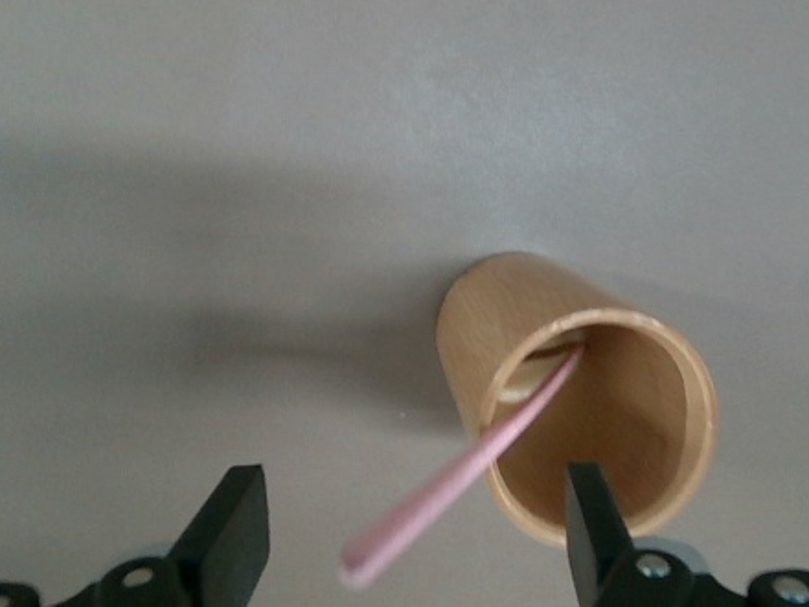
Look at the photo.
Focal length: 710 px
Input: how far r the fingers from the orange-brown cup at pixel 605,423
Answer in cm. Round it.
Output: 14 cm.
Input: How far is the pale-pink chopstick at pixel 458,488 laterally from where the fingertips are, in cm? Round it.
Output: Right: 1 cm.
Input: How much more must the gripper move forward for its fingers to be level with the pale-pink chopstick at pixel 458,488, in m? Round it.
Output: 0.03 m.
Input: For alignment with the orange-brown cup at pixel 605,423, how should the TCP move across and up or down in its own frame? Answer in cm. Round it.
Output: Right: 7 cm, then down: 3 cm.
